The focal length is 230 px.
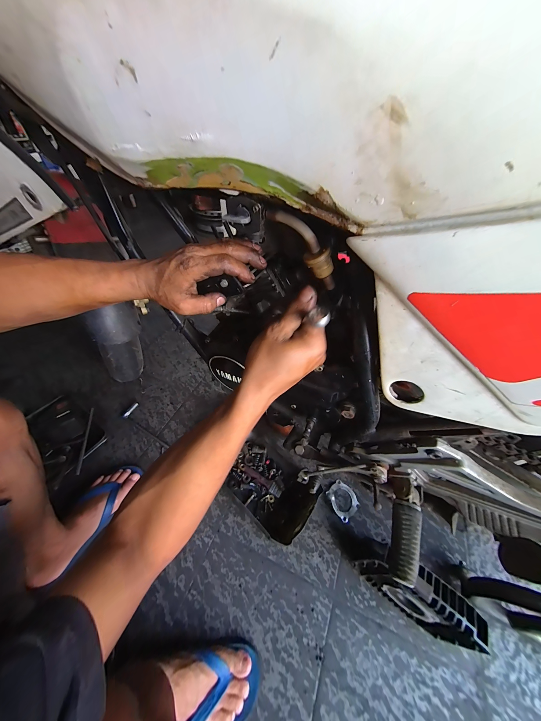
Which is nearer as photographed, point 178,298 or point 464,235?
point 464,235

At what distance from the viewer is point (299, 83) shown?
0.13 meters

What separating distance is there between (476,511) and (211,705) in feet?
1.74

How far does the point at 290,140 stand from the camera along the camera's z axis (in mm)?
148

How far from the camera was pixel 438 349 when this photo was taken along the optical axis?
192mm

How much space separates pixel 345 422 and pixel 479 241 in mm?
290

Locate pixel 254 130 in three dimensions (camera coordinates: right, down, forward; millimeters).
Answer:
(-10, -152, 150)

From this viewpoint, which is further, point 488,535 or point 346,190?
point 488,535

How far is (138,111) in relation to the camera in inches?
6.34

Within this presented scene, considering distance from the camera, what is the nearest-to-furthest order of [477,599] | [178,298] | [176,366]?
[178,298] → [477,599] → [176,366]

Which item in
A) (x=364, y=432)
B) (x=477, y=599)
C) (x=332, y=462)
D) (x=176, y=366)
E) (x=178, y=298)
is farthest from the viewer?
(x=176, y=366)

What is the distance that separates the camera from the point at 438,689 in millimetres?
430

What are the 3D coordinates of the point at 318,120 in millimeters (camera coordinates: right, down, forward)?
(29, -144, 136)

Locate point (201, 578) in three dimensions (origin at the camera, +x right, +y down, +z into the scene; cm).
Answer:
(-15.4, 48.8, 50.8)

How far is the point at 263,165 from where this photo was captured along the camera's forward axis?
0.540ft

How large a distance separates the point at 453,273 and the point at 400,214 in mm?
53

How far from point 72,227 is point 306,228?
0.51 metres

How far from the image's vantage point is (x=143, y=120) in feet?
0.54

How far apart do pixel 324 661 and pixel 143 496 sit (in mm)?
533

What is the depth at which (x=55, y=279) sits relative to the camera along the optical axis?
26.3 cm

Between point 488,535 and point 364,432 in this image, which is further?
point 488,535

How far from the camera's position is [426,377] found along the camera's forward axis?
215 millimetres

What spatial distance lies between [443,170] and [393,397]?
0.650 ft
